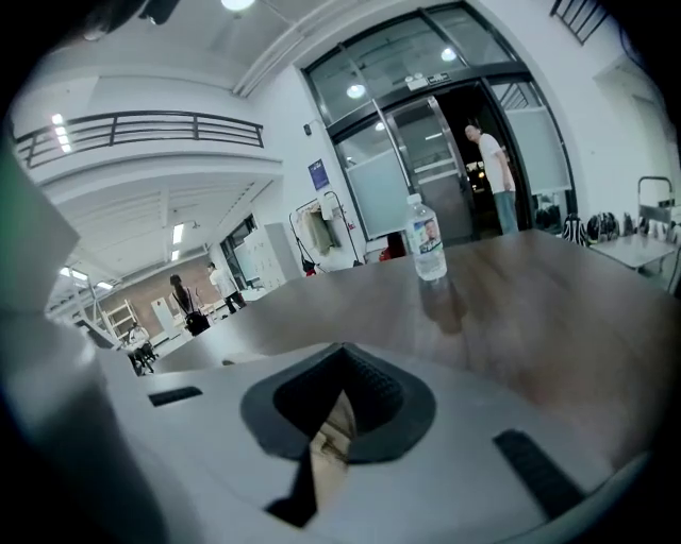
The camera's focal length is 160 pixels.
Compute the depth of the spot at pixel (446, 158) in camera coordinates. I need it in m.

1.760 m

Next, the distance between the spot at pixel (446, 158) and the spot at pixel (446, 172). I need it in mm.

200 mm

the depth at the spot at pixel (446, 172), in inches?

72.3 in

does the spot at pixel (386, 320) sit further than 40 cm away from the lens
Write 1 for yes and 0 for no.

0

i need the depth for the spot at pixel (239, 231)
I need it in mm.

4955 mm

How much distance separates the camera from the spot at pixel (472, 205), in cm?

181.0 cm

